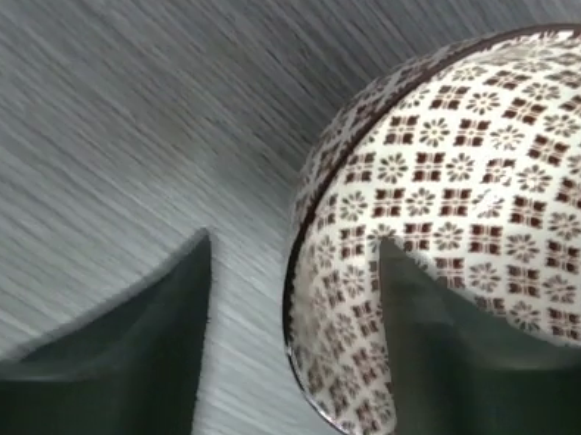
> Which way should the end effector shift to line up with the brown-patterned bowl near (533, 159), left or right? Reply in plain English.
Aligning the TCP with the brown-patterned bowl near (533, 159) requires a shift to the right.
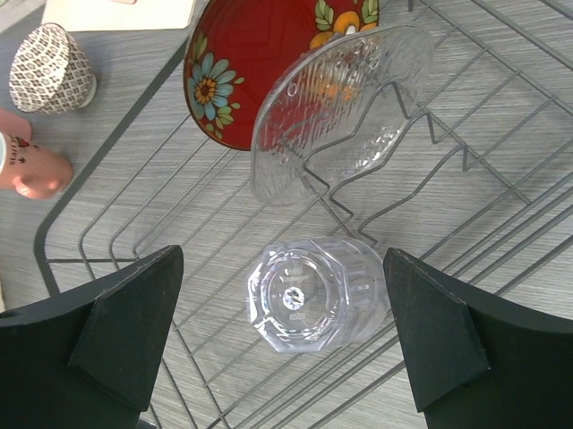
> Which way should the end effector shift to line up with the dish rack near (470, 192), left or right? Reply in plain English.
Aligning the TCP with the dish rack near (470, 192) requires a shift to the right.
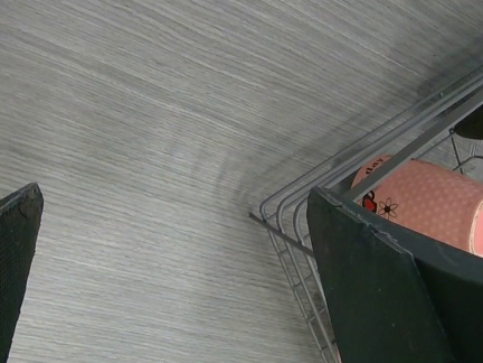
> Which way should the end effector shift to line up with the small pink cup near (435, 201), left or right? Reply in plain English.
Aligning the TCP with the small pink cup near (435, 201) requires a shift to the right.
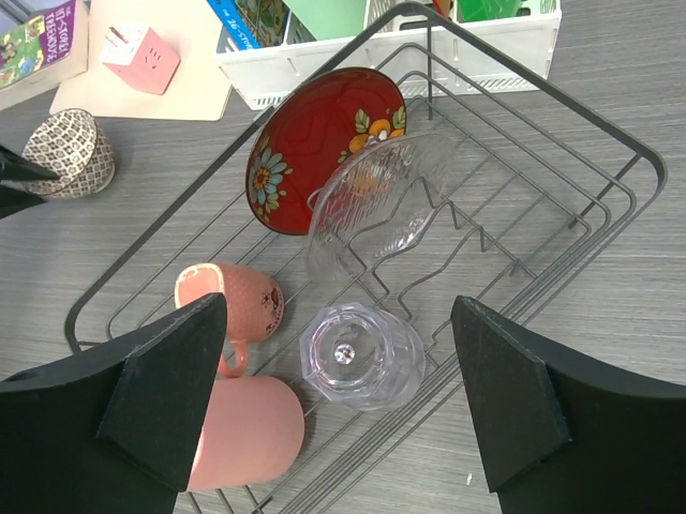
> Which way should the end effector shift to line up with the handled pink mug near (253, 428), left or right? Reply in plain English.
Aligning the TCP with the handled pink mug near (253, 428) requires a shift to the left.
